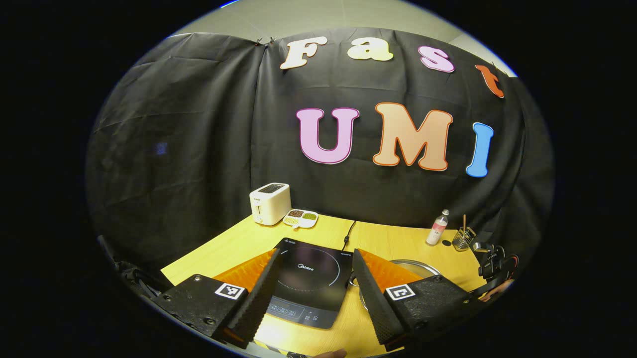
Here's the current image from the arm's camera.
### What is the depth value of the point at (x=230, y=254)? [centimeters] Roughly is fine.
43 cm from the camera.

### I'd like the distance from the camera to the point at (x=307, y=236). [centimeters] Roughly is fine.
The point at (x=307, y=236) sits about 61 cm away.

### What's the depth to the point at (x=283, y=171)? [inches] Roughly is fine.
Roughly 32 in.

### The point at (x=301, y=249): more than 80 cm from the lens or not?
no

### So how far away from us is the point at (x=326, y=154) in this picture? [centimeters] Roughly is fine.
I'd say 71 cm.

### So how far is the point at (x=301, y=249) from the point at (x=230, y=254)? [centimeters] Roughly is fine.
About 25 cm apart.

